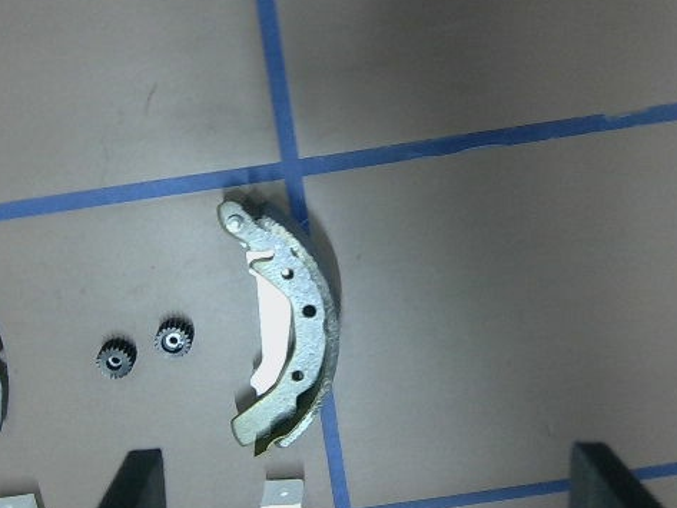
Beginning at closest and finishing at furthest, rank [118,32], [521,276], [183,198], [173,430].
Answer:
1. [118,32]
2. [183,198]
3. [521,276]
4. [173,430]

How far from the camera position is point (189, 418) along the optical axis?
0.433m

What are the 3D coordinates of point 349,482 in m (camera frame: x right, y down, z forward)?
(0.007, 0.154, 0.455)

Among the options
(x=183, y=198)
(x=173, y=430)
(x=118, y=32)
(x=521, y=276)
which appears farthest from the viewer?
(x=173, y=430)

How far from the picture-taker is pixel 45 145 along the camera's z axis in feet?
1.208

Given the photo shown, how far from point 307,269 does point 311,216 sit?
0.114 feet

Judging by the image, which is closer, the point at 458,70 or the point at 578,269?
the point at 458,70

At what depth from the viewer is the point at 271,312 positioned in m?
0.394

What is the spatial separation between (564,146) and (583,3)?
7.8 cm

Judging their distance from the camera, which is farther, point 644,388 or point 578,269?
point 644,388

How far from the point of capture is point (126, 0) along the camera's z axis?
13.54 inches

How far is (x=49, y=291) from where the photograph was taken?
1.308 feet

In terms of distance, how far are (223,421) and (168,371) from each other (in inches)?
1.97

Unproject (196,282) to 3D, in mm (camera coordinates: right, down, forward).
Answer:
(-86, 17, 401)

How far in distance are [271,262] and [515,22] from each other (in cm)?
18.9

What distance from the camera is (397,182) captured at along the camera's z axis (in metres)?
0.385

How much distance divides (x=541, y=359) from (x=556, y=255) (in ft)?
0.231

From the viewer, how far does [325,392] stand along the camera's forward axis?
15.87 inches

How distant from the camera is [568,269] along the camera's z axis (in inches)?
16.09

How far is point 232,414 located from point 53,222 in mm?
165

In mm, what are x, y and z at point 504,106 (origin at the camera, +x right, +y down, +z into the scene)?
(93, -83, 373)

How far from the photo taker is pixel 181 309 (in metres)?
0.407
